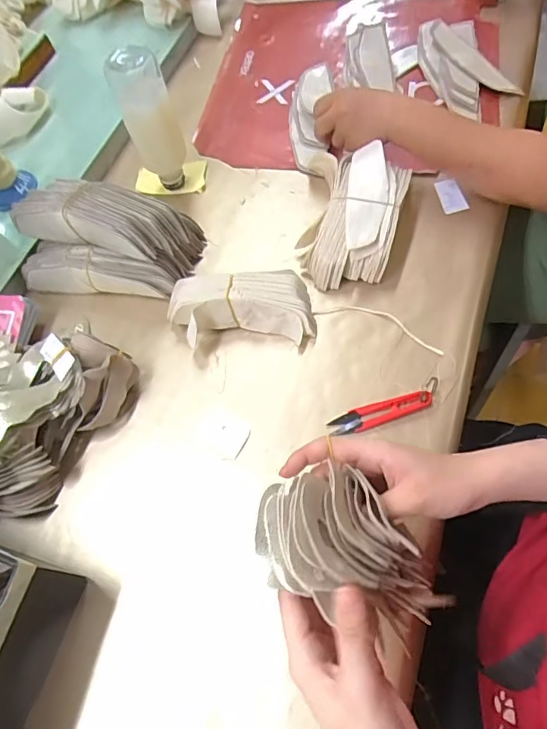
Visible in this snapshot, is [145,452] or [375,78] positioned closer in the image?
[145,452]

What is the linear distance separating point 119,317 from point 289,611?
1.291ft

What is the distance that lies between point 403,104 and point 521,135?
0.131 meters

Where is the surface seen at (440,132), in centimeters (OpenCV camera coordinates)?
(18.4, -25.6, 54.6)

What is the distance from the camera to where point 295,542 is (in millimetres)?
310

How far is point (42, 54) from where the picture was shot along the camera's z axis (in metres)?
0.812

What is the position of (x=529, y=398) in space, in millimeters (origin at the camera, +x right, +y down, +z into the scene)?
(627, 84, 1213)

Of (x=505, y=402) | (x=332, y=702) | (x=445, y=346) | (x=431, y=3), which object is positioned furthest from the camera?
(x=505, y=402)

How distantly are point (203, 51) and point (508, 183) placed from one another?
55.4 centimetres

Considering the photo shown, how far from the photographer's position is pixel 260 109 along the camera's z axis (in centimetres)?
72.2

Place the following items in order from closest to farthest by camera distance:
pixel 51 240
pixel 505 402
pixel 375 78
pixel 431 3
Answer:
pixel 51 240 < pixel 375 78 < pixel 431 3 < pixel 505 402

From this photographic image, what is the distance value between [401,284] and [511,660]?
362 mm

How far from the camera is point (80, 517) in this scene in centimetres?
48.0

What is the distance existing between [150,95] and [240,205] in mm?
159

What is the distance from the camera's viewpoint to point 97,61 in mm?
888

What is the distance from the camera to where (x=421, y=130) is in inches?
22.01

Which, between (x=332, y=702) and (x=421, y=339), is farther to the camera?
(x=421, y=339)

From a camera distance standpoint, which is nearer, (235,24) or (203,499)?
(203,499)

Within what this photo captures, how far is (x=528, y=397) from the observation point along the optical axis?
1.208m

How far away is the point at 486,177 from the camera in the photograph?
539mm

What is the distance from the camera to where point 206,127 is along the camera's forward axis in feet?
2.309

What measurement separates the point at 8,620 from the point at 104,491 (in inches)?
5.81

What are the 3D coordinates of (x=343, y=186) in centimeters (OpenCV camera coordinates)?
(8.0, -20.4, 56.7)
